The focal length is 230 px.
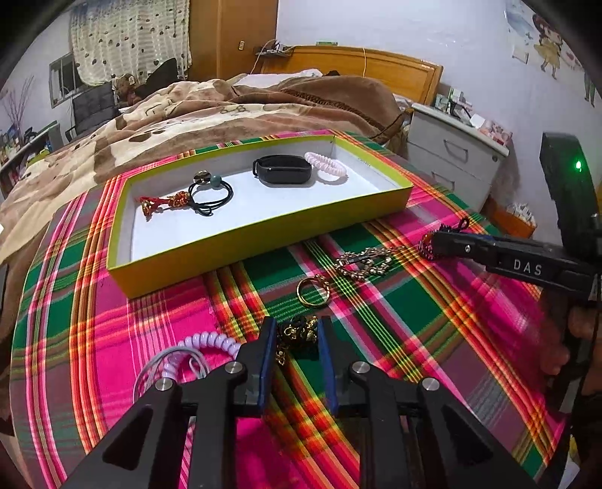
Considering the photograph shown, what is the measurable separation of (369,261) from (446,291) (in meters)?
0.072

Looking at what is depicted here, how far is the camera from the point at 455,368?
11.8 centimetres

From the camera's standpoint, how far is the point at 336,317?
0.470 feet

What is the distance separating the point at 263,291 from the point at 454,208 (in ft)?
0.886

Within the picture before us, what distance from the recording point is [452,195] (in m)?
0.282

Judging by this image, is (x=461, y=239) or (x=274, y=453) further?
(x=461, y=239)

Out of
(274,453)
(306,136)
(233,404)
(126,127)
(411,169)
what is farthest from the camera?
(126,127)

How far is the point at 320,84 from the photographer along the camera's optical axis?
74.6 centimetres

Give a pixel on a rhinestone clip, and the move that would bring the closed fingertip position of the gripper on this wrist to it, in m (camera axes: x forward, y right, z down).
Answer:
(365,261), offset (0.045, 0.053, -0.035)

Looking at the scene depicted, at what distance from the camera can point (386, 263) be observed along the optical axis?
0.174 meters

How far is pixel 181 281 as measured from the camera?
151 mm

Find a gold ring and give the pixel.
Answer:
(314, 292)

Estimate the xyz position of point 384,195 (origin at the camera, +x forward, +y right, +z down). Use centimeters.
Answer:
(19.6, 7.9, -6.2)

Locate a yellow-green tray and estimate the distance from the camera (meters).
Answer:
(263, 233), 0.159 meters

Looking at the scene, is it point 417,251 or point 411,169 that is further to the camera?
point 411,169

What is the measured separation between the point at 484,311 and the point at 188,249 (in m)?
0.237

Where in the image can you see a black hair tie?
[211,194]

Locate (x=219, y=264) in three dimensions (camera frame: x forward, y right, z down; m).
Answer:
(0.159, -0.056, 0.001)

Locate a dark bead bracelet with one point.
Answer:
(427,243)

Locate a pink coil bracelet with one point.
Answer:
[326, 167]

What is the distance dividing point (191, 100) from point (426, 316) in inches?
44.46

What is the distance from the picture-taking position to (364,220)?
20.9 centimetres

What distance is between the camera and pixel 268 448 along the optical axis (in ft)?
0.289
